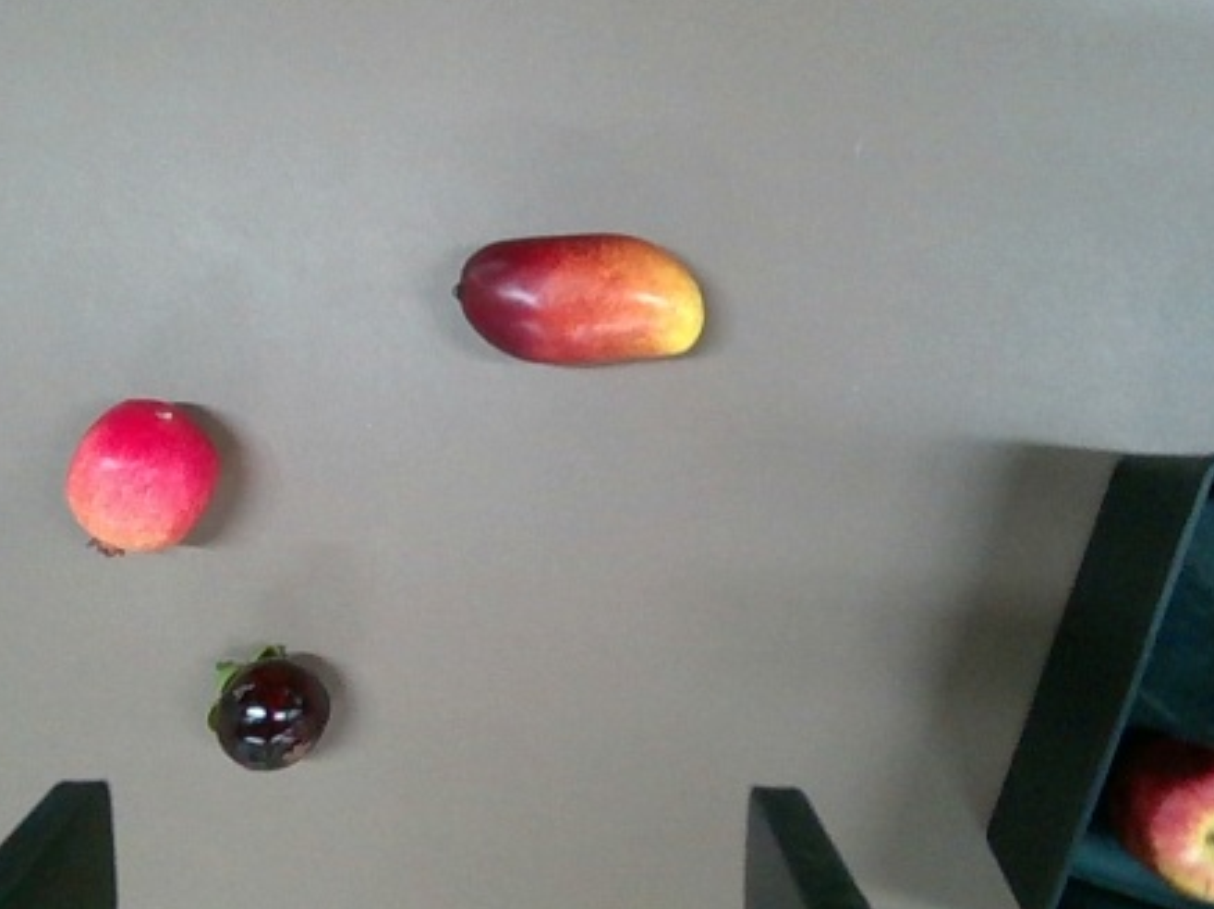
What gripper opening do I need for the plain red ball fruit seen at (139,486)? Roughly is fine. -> 75 millimeters.
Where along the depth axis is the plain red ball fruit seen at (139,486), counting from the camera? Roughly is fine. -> 539 millimeters.
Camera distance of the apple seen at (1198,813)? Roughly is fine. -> 491 millimeters.
